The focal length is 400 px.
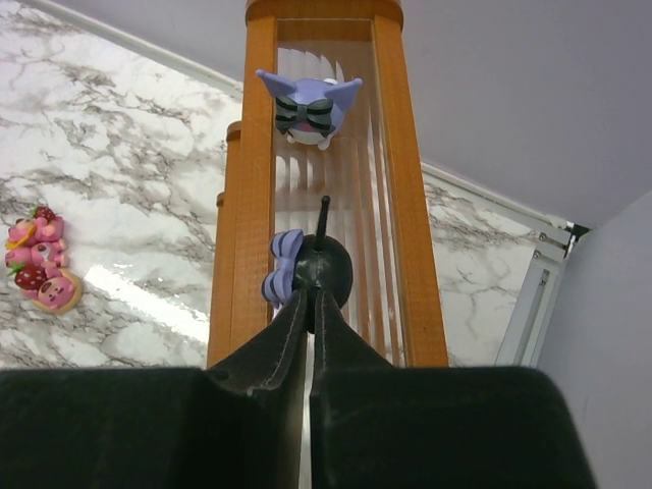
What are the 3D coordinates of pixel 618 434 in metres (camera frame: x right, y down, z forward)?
(0.254, 0.164, 0.346)

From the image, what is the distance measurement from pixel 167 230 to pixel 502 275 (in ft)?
1.46

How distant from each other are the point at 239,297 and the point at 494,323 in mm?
394

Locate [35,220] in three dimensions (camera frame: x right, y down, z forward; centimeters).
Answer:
(-36.5, -3.2, 49.1)

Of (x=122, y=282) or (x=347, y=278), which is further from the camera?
(x=122, y=282)

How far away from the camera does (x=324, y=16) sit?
0.27m

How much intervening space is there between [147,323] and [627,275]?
556mm

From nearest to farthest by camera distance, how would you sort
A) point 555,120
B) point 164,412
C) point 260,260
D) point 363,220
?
point 164,412, point 260,260, point 363,220, point 555,120

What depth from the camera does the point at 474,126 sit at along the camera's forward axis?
498 mm

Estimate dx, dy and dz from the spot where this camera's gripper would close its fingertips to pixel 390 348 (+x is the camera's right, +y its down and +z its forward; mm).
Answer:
(37, 31, 48)

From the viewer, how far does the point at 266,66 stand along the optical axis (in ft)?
0.83

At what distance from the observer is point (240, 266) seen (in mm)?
205

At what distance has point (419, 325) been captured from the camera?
0.642 feet

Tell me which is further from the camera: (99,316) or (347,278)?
(99,316)

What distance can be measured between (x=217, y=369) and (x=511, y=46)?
43.4 centimetres

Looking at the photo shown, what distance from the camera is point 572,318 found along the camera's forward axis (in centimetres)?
49.5

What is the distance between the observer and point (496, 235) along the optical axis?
1.772ft

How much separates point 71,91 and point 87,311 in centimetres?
36.1

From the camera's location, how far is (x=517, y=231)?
543 mm

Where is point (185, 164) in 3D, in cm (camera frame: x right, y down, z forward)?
(-20.4, -11.8, 57.1)

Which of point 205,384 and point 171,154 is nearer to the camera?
point 205,384

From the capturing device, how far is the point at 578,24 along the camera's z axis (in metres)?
0.35

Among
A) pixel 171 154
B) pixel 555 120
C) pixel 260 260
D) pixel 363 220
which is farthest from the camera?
pixel 171 154

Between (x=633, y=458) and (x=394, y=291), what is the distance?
286 mm

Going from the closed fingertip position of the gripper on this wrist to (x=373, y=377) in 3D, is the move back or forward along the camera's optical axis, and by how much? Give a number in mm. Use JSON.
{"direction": "back", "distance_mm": 115}

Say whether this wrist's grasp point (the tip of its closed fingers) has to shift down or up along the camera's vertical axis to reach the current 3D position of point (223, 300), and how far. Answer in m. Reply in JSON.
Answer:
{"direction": "down", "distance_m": 0.024}

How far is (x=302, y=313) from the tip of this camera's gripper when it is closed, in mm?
30
